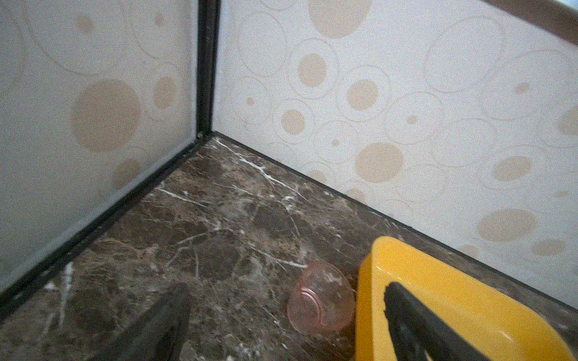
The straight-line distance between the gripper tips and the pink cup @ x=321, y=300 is 0.252 m.
